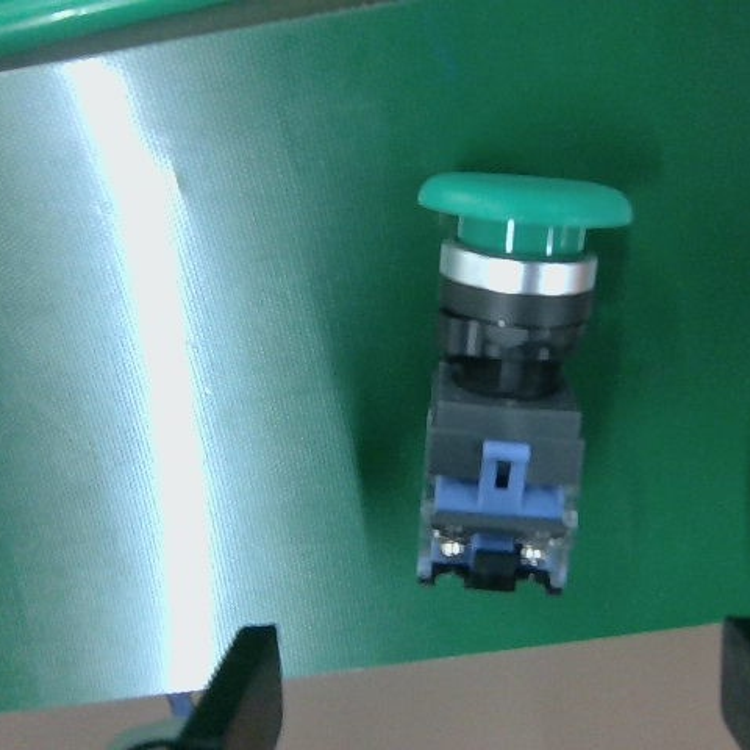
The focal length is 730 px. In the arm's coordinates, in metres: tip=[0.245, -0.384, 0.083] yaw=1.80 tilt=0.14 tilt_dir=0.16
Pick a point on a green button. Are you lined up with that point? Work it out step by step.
Green button: pixel (513, 214)
Spot straight below the gripper: (491, 588)
Gap right in the image ≈ 0.003 m
Gap up in the image ≈ 0.092 m
Image right, in the arm's axes = (cos(yaw), sin(yaw)) = (cos(1.80), sin(1.80)) = (-0.227, 0.974)
Image up, in the arm's axes = (-sin(yaw), cos(yaw)) = (-0.974, -0.227)
Move = gap right * image right + gap up * image up = 0.003 * (-0.227, 0.974) + 0.092 * (-0.974, -0.227) = (-0.090, -0.018) m
Goal = tip + move = (0.245, -0.384) + (-0.090, -0.018) = (0.155, -0.402) m
Length of the move = sqrt((-0.090)^2 + (-0.018)^2) = 0.092 m
Lined up (within 0.02 m)? 0.092 >= 0.02, so no
